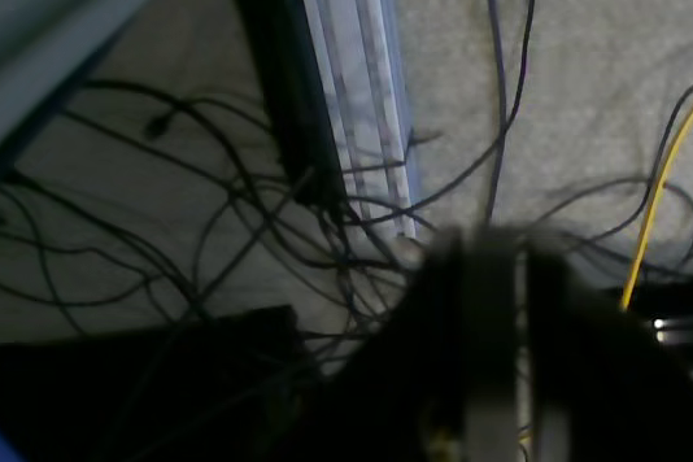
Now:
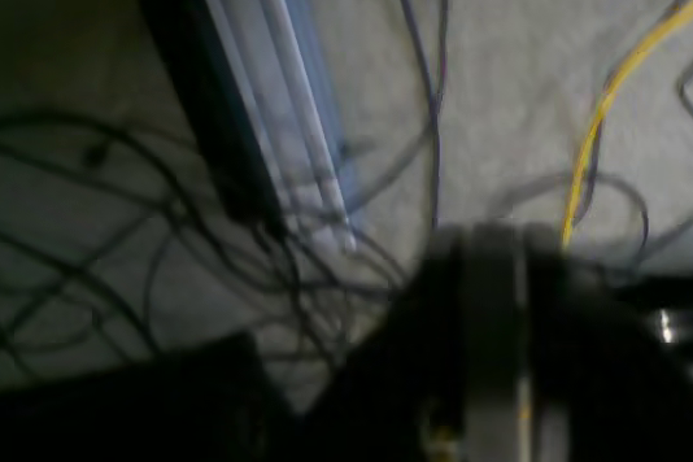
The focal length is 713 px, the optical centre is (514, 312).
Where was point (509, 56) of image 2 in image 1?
[587, 62]
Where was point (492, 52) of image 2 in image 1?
[571, 57]
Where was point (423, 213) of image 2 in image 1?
[480, 202]
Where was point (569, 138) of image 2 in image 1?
[633, 142]
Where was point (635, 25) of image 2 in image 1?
out of view
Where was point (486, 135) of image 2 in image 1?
[553, 135]
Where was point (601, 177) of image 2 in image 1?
[660, 183]
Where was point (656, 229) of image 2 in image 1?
out of view
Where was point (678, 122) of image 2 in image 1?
out of view
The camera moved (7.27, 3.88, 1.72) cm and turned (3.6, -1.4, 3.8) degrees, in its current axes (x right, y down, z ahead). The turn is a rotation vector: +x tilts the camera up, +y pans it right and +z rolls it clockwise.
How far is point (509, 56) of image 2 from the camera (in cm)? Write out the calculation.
Same point in image 1: (587, 62)
Lens distortion: small
Without the rotation = (587, 62) rotated by (-3.6, 1.4, -3.8) degrees = (588, 106)
Disparity in x = 588 − 509 = 79 px
Pixels from centre = 588 − 514 = 74 px
Depth = (focal length × move right − pixels from centre × move ahead) / disparity = (713 × 7.27 − 74 × 1.72) / 79 = (5183.51 − 127.28) / 79 = 5056.23 / 79 = 64.0 cm
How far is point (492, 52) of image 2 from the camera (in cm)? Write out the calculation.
Same point in image 1: (571, 57)
Lens distortion: small
Without the rotation = (571, 57) rotated by (-3.6, 1.4, -3.8) degrees = (572, 102)
Disparity in x = 572 − 492 = 80 px
Pixels from centre = 572 − 514 = 58 px
Depth = (focal length × move right − pixels from centre × move ahead) / disparity = (713 × 7.27 − 58 × 1.72) / 80 = (5183.51 − 99.76) / 80 = 5083.75 / 80 = 63.5 cm
